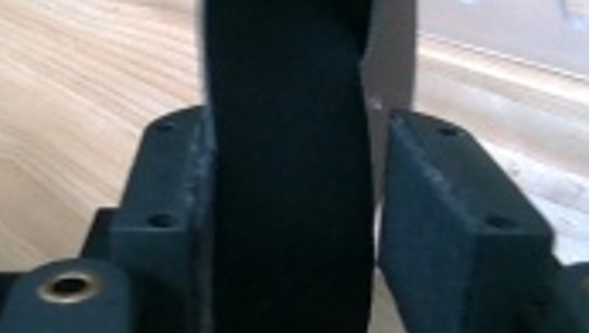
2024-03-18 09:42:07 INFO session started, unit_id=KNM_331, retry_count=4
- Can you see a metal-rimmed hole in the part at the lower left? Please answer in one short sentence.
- Yes, there is a hole with a metallic rim there.
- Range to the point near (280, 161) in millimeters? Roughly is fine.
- That's 95 millimeters.
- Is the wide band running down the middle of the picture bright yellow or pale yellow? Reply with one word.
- Black
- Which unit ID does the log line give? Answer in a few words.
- KNM_331
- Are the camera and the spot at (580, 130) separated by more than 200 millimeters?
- yes
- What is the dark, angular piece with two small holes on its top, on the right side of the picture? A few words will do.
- Probably a gripper jaw
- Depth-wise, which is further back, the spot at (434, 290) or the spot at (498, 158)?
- The spot at (498, 158) is further.
